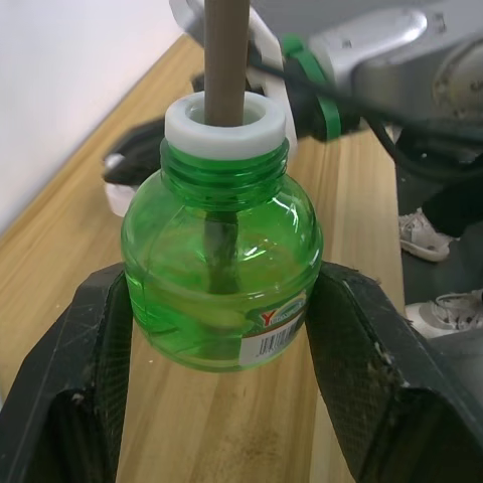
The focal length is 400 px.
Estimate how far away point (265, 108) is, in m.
0.069
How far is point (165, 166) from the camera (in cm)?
7.4
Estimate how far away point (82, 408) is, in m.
0.060
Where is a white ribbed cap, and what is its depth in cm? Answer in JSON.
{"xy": [260, 136], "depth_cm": 6.4}
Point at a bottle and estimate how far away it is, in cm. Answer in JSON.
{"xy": [223, 244], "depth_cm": 7.2}
